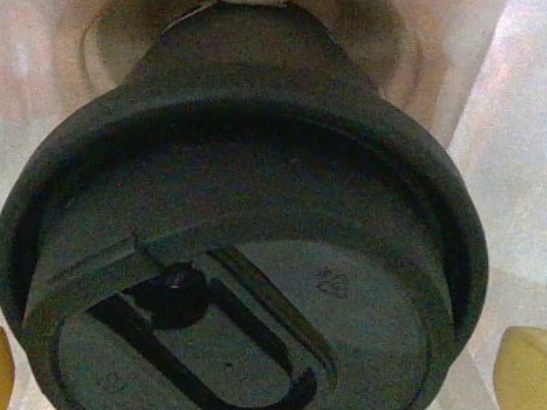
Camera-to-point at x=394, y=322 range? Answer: 91 millimetres.
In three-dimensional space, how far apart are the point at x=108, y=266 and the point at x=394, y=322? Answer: 47 millimetres.
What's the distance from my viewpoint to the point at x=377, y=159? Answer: 93 millimetres.
